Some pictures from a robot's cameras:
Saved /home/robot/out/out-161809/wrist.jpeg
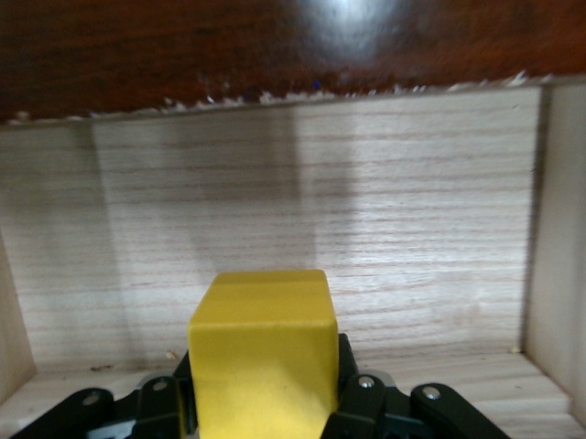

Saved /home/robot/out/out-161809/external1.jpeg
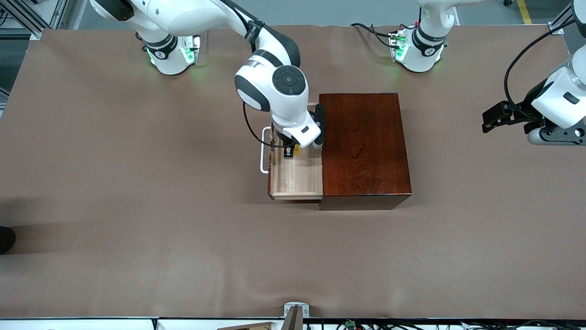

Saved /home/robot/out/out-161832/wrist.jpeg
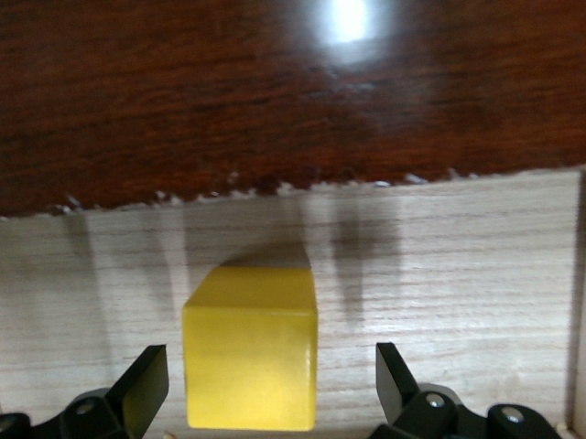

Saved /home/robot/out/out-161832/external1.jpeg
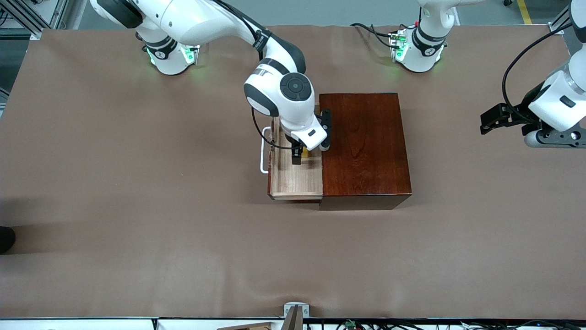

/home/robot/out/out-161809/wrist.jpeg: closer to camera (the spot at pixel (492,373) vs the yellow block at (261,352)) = yellow block at (261,352)
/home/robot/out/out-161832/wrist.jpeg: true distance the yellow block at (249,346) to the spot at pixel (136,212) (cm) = 8.7
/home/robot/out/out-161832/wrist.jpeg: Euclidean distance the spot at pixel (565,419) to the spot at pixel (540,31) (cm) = 20.1
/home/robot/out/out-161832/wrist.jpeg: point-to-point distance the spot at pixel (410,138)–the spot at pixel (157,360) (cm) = 12.4
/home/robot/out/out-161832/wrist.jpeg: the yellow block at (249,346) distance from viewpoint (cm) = 12.6
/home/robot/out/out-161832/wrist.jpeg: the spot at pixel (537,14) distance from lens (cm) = 7.1
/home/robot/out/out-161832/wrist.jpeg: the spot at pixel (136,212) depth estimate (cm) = 16.8
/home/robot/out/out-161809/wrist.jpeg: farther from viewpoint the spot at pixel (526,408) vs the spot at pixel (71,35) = spot at pixel (526,408)
